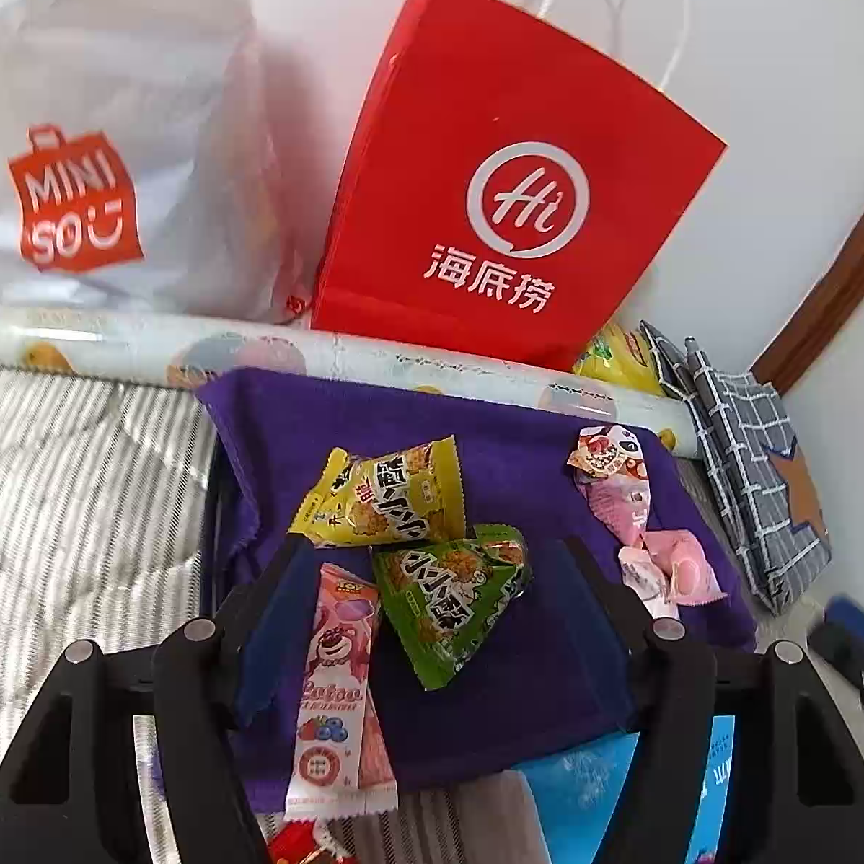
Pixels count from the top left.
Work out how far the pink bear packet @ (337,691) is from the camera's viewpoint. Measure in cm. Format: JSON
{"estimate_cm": 13}
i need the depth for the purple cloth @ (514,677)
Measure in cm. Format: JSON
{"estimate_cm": 19}
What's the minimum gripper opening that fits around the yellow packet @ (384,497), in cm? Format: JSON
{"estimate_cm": 4}
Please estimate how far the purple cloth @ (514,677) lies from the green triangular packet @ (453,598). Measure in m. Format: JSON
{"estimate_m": 0.06}
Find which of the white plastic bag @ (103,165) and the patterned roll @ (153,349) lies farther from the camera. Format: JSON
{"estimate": "patterned roll"}
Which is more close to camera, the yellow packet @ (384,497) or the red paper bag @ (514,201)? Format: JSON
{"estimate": "yellow packet"}
